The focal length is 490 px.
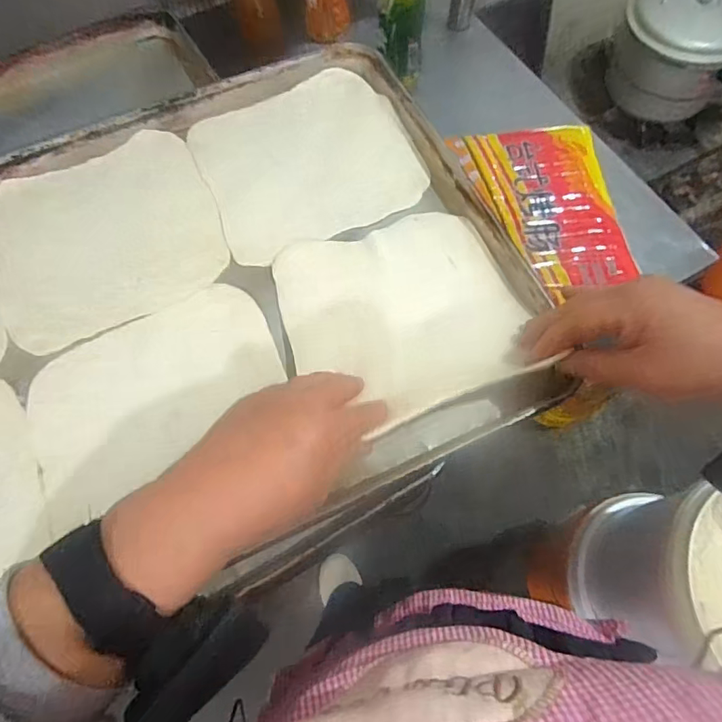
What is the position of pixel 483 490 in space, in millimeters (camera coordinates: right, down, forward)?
(321, 338, 1289)

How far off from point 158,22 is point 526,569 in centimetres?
130.5

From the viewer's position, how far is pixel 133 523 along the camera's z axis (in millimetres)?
233

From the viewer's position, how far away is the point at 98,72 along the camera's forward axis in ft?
1.831

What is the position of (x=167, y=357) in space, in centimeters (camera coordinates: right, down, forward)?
(-15.3, -0.3, 39.1)

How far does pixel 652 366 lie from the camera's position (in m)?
0.283

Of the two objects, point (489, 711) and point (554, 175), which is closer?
point (489, 711)

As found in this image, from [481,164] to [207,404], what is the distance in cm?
47.2

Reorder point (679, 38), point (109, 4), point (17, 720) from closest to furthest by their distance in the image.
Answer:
point (17, 720), point (109, 4), point (679, 38)

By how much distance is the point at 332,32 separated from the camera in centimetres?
77.6

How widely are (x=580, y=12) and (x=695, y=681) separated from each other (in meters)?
1.567

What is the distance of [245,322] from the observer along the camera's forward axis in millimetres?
400

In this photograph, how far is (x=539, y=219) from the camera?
24.06 inches

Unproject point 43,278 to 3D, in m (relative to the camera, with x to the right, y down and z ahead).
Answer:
(-0.274, -0.072, 0.426)

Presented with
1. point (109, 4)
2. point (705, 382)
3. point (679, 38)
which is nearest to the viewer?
point (705, 382)

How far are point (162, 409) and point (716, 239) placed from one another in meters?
1.418

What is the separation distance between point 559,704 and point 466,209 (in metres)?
0.352

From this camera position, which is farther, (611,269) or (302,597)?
(302,597)

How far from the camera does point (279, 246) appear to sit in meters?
0.427

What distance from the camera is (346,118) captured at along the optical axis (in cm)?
47.9

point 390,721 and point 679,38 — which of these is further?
point 679,38

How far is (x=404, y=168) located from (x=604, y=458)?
1.168 metres

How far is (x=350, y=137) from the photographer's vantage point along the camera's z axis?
472mm
